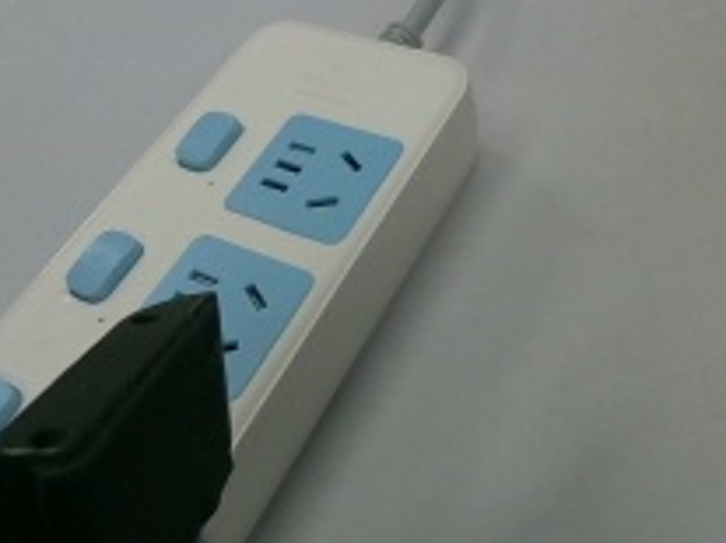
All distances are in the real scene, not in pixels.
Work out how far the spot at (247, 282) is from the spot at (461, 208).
7 centimetres
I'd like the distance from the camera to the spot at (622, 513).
16 centimetres
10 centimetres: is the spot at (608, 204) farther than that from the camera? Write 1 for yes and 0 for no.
1
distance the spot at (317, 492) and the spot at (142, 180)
9 centimetres
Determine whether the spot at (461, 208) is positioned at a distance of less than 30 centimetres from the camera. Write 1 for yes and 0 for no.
1
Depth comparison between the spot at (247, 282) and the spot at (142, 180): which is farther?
the spot at (142, 180)
